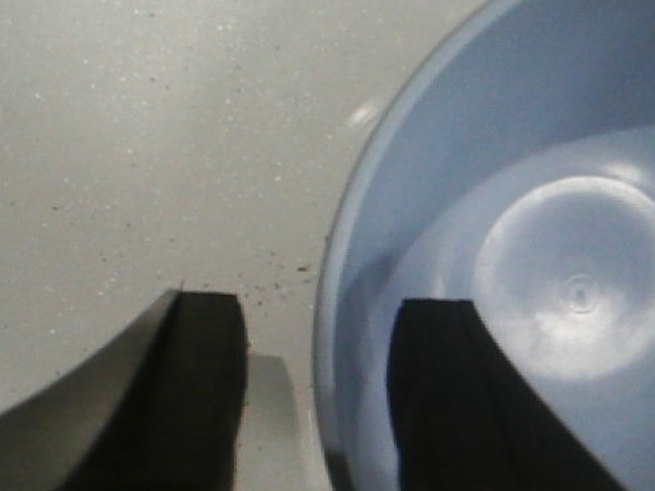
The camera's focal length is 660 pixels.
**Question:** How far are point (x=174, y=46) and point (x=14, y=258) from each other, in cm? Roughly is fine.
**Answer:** 6 cm

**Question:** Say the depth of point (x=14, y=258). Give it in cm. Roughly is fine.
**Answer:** 15 cm

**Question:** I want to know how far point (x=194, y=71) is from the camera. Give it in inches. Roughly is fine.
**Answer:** 6 in

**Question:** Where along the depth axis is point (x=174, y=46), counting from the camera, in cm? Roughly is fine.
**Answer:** 15 cm

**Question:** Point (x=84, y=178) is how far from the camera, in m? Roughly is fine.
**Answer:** 0.15 m

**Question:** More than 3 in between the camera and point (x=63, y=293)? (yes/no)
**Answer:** Yes

